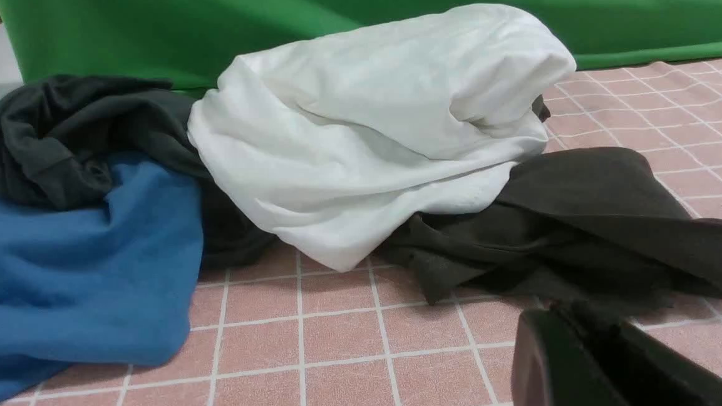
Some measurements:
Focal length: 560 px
Farther one, the surface at (506,9) or the surface at (456,343)?

surface at (506,9)

In this picture, how far from the camera is the surface at (369,149) (cm)? Just the number.

39.4

For the log: distance between the surface at (369,149) and the surface at (470,304) (cm)? Just the number.

12.6

What distance is the surface at (298,243) from the camera at (cm)? Just the number.

36.8

